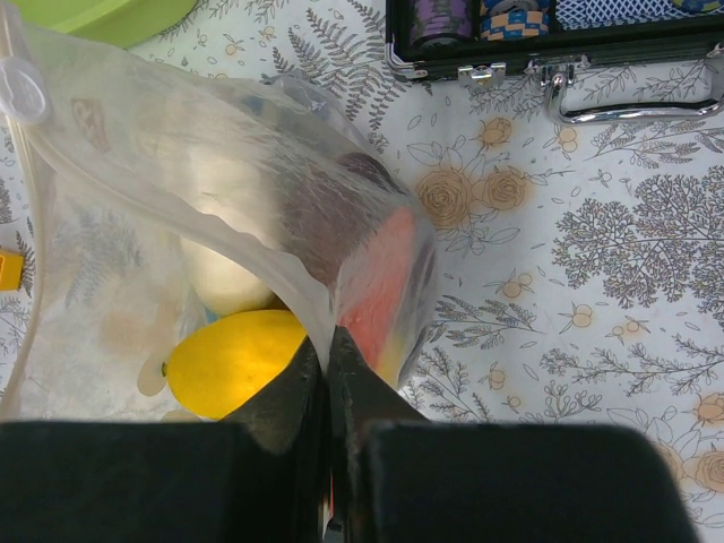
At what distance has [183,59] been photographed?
1.255 ft

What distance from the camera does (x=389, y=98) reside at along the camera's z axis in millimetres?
350

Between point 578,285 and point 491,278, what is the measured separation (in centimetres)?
5.5

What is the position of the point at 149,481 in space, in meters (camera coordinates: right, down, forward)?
(-0.014, 0.014, 0.031)

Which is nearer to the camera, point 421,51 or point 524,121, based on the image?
point 421,51

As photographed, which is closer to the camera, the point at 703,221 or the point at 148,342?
the point at 148,342

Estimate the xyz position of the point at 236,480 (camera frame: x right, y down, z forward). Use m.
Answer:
(-0.009, 0.015, 0.033)

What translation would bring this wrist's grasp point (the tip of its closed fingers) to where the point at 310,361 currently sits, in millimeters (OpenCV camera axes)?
(-2, 1, -35)

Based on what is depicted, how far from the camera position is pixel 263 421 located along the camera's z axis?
7.9cm

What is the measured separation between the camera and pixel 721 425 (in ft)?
1.024

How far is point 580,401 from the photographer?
32.8 centimetres

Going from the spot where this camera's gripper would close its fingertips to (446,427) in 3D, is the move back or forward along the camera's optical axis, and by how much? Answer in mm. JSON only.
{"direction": "back", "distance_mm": 115}

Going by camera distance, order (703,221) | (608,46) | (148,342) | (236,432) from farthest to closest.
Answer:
(703,221), (608,46), (148,342), (236,432)

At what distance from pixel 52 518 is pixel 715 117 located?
0.381 metres

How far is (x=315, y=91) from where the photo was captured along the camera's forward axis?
1.151 ft

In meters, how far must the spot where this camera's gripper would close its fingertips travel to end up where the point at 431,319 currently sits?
0.207

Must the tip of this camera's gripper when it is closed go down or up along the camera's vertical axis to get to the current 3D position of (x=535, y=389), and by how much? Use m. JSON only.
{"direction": "down", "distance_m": 0.059}

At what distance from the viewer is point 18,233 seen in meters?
0.423

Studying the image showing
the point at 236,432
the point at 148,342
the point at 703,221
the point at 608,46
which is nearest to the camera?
the point at 236,432

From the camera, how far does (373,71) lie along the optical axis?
0.352 m

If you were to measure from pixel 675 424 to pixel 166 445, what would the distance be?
0.364 m

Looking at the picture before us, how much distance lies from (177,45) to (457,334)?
0.313 meters

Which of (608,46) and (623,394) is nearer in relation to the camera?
(608,46)

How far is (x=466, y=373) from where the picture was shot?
34.3 cm

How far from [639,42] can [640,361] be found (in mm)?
191

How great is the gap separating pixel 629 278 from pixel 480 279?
9.2cm

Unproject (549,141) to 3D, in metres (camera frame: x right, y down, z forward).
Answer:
(0.122, -0.085, 0.329)
